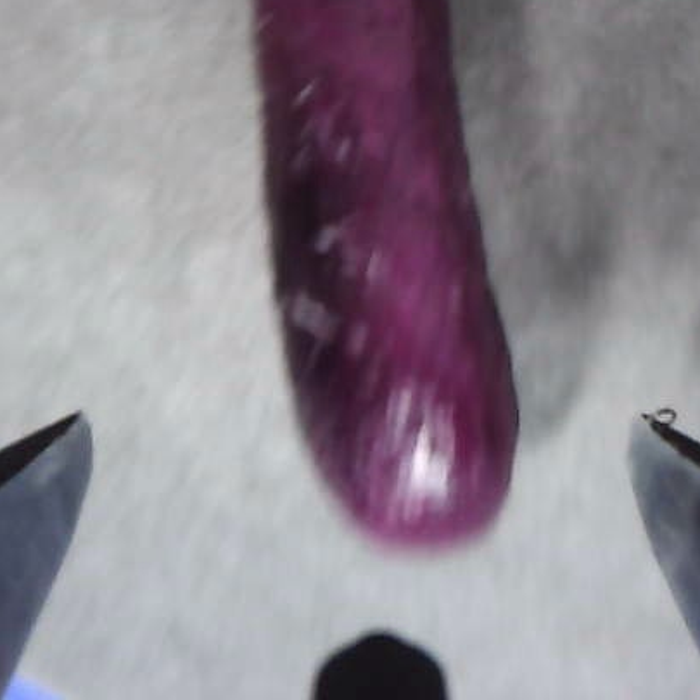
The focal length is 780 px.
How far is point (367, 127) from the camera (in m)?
0.127
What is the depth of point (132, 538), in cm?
19.5
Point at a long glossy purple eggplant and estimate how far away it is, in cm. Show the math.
Pixel: (393, 327)
Edge pixels: (272, 219), (468, 189)
Size in the image = √((468 − 272)² + (219 − 189)²) = 198 px
Physical size ≈ 3.5 cm
Distance = focal length × physical size / size in the image = 780 × 3.5 / 198 = 13.8 cm
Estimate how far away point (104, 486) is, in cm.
19.3
